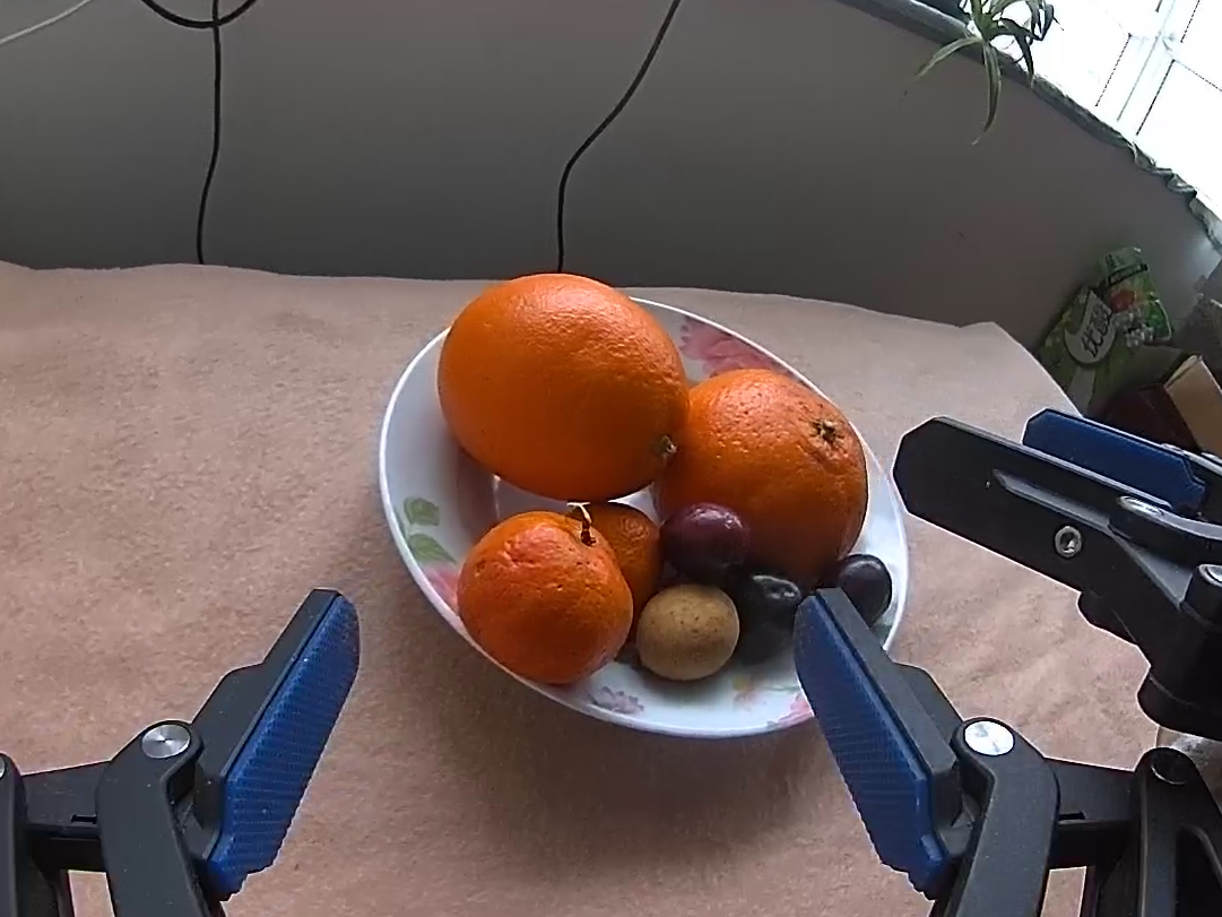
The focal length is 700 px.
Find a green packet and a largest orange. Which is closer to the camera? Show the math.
Green packet: pixel (1106, 325), depth ~ 66.5 cm
Largest orange: pixel (563, 387), depth ~ 17.8 cm
Comparison: 17.8 < 66.5
Answer: largest orange
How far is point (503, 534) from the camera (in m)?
0.15
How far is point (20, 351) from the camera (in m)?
0.21
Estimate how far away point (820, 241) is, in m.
0.54
